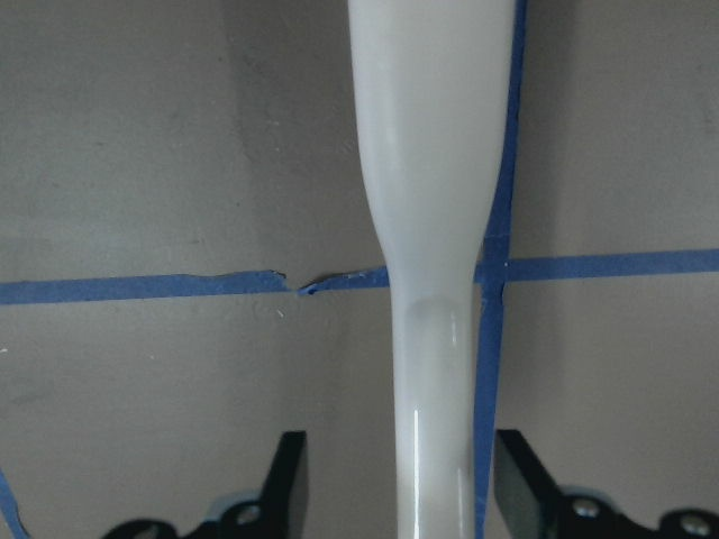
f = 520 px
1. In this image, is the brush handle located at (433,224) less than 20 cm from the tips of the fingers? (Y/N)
Y.
